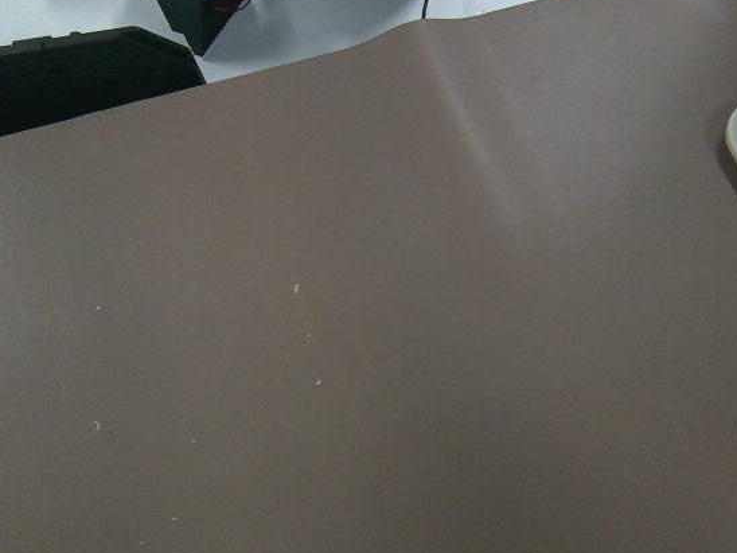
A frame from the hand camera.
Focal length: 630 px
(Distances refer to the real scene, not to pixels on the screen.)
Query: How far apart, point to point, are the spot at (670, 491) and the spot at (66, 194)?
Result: 48.5cm
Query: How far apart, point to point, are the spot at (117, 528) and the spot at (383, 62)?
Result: 40.0cm
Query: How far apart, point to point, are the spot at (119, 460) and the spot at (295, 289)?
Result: 16.5cm
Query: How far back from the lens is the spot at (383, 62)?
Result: 52.2cm
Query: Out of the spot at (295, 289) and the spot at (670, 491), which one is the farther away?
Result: The spot at (295, 289)
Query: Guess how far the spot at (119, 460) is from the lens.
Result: 41.9cm
